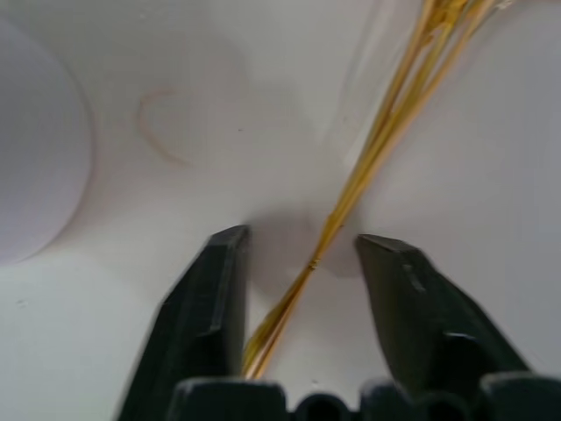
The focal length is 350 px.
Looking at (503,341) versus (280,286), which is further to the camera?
(280,286)

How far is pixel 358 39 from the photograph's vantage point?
106 millimetres

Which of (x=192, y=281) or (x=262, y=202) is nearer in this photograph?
(x=192, y=281)

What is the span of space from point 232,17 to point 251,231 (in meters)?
0.07

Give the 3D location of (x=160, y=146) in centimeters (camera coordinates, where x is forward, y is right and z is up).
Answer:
(10.7, -3.6, 1.9)

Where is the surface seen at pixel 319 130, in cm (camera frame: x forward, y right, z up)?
(10.8, 1.3, 2.5)

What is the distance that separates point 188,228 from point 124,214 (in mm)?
20

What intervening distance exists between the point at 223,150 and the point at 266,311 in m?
0.05

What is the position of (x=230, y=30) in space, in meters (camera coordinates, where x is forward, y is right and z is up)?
(0.105, -0.014, 0.055)

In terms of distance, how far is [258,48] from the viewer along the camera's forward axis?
0.346ft

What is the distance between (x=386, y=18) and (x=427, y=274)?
0.08 metres

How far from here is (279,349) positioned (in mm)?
106

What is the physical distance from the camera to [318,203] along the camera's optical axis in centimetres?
10.9

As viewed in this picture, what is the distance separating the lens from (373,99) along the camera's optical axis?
0.11 m

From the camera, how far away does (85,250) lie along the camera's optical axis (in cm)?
10.8

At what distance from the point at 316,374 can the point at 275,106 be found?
0.272 ft

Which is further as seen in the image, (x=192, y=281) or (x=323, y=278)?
(x=323, y=278)

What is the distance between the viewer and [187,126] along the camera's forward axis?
0.350ft

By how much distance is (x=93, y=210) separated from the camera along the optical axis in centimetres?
10.7

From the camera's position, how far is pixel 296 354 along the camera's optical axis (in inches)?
4.16
